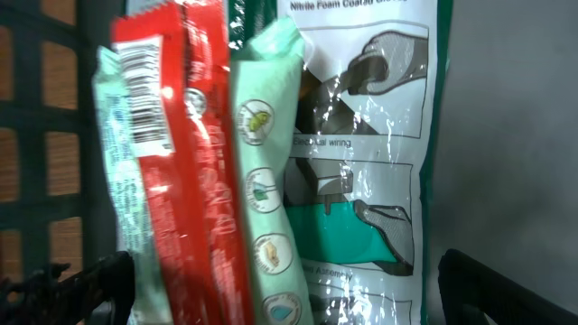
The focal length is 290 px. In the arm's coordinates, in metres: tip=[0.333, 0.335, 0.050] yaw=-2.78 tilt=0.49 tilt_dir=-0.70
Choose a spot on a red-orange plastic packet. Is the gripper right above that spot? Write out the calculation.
Red-orange plastic packet: at (149, 32)
Going straight down, the gripper lands at: (286, 267)
Gap right in the picture: about -0.035 m
Gap up in the picture: about 0.070 m
Picture right, in the arm's axes = (cos(yaw), sin(yaw)) = (cos(-2.78), sin(-2.78)) = (-0.935, -0.354)
Picture up, in the arm's axes = (-sin(yaw), cos(yaw)) = (0.354, -0.935)
Move = gap right * picture right + gap up * picture up = -0.035 * (-0.935, -0.354) + 0.070 * (0.354, -0.935) = (0.058, -0.053) m
Target = tip + move = (0.333, 0.335) + (0.058, -0.053) = (0.391, 0.282) m
Distance to move = sqrt(0.058^2 + (-0.053)^2) = 0.079 m
Lined up (within 0.02 m)? 0.079 >= 0.02, so no
